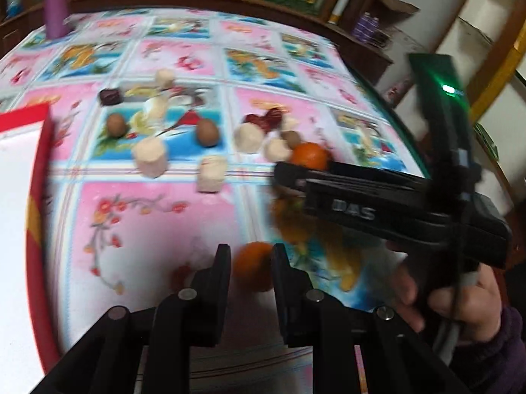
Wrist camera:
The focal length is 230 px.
(1) With x increasing to the right across the image, is the x-coordinate of the beige chunk seen at (149, 153) greater than that of the orange seen at (252, 260)?
Solution: No.
(2) A pointer held at the beige chunk seen at (149, 153) should indicate the orange seen at (252, 260). Which way in the image does it aim horizontally, left or right?
Solution: Right.
(3) After applying np.flipud to the image, which would appear lower, the orange seen at (252, 260) or the beige chunk seen at (149, 153)?
Solution: The beige chunk.
(4) With equal real widths, which would appear wider in the image: the white chunk seen at (248, 134) or the orange seen at (252, 260)?
Solution: The orange.
(5) If two balls were rolled at equal speed straight from the camera, one to the white chunk seen at (248, 134) and one to the orange seen at (252, 260), which object would be hit first, the white chunk seen at (248, 134) or the orange seen at (252, 260)?
Solution: The orange.
